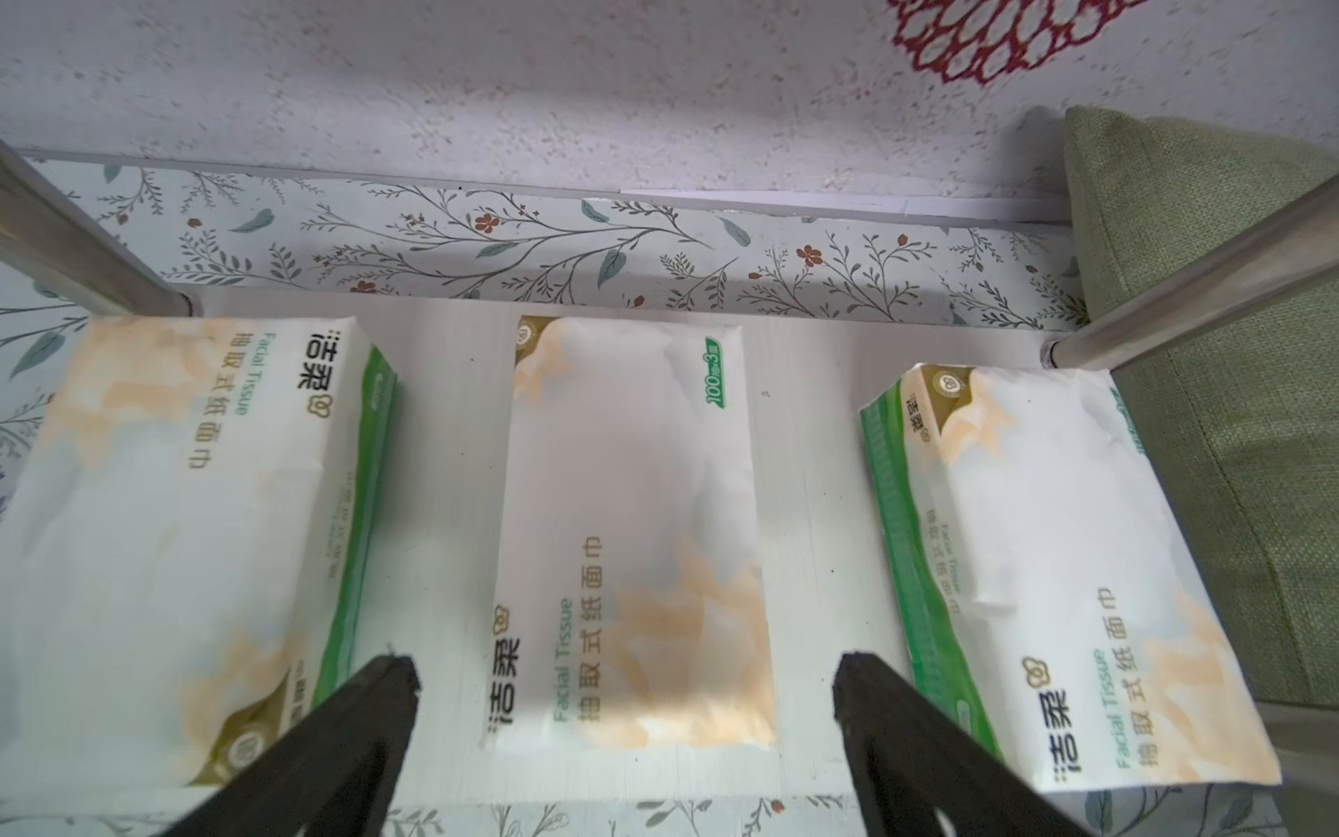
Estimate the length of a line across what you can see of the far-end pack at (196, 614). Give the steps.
Physical size: about 13.1 cm
Edge pixels: (196, 783), (197, 318)
Size in pixels = sqrt((197 - 196)^2 + (783 - 318)^2) = 465 px
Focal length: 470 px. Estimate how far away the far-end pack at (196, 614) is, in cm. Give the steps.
Distance = focal length * physical size / size in pixels = 470 * 13.1 / 465 = 13.2 cm
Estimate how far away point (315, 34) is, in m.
0.280
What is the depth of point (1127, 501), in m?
0.158
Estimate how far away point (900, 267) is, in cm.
34.2
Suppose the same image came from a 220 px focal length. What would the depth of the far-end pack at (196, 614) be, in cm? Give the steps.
Distance = focal length * physical size / size in pixels = 220 * 13.1 / 465 = 6.2 cm
